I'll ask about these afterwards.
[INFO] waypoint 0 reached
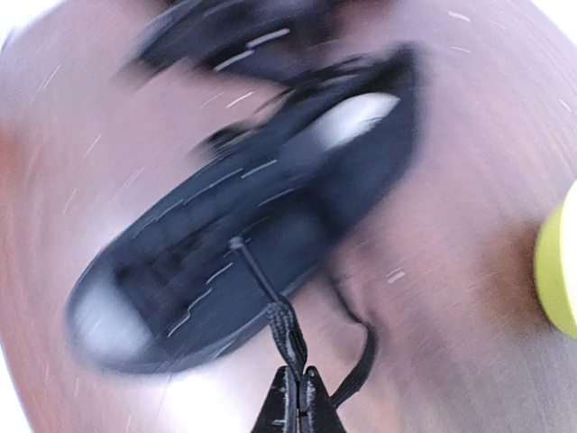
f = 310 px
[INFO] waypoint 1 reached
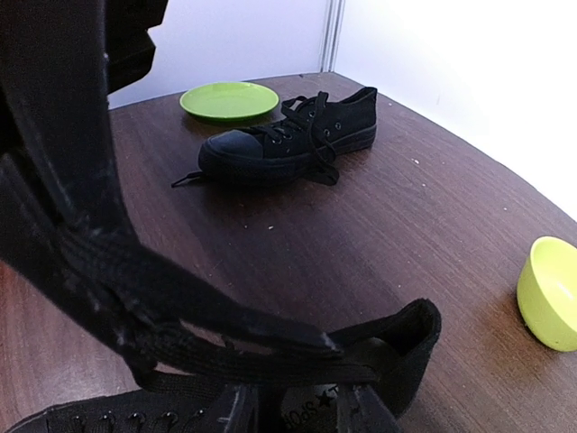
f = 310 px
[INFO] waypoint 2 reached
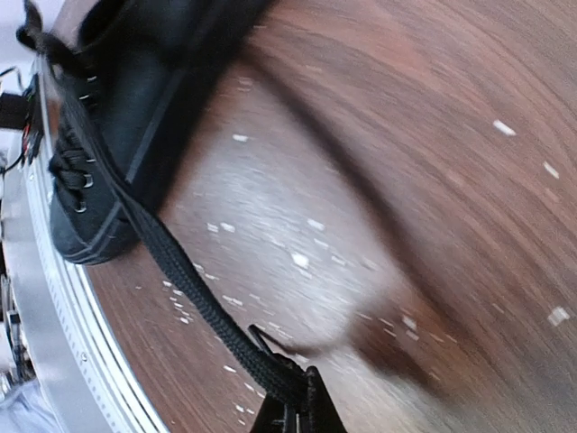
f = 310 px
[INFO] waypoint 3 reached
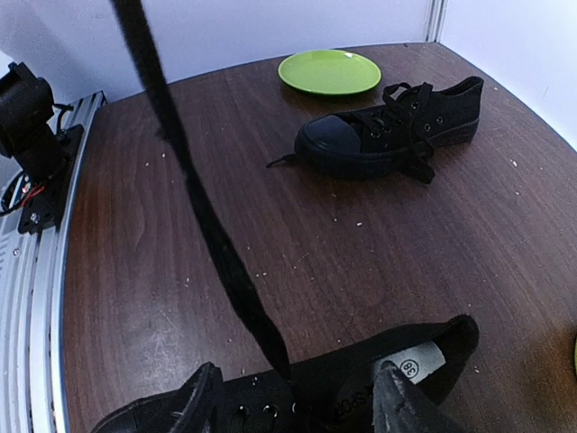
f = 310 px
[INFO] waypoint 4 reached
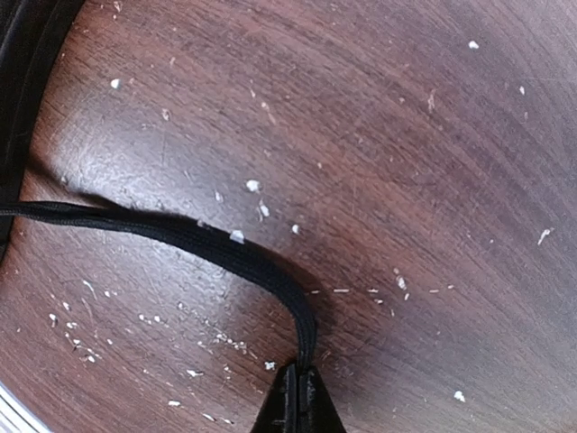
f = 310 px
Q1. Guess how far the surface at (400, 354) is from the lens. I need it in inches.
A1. 3.5 in

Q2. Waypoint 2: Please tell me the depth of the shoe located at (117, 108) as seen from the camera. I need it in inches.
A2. 4.9 in

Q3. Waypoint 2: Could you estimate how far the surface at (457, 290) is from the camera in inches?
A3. 3.6 in

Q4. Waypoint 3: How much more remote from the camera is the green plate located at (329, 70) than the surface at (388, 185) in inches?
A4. 5.4 in

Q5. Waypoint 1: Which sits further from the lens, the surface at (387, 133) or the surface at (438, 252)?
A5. the surface at (387, 133)

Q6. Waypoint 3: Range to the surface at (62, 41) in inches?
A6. 14.4 in

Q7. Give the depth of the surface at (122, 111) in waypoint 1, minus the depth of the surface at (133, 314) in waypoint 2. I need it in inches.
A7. 9.3 in

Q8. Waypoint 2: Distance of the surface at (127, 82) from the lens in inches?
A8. 4.7 in

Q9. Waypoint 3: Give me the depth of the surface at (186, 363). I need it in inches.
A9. 7.8 in

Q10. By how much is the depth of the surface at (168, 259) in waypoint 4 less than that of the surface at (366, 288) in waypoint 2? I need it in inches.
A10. 0.9 in

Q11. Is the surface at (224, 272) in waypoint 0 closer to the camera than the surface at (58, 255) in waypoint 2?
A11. yes

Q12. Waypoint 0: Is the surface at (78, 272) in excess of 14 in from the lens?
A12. no

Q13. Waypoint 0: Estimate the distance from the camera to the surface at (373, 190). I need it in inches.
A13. 7.2 in

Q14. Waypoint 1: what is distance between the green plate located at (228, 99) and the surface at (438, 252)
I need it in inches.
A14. 14.9 in

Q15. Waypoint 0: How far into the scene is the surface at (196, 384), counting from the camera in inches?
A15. 6.3 in

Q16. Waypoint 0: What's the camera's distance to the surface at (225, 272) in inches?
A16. 6.5 in

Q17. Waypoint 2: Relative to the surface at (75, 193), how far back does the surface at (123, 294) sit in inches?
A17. 1.8 in

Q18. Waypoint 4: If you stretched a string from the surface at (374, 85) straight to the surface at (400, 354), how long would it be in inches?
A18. 3.3 in

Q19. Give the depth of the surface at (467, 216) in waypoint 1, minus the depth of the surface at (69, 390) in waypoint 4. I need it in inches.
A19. 8.2 in

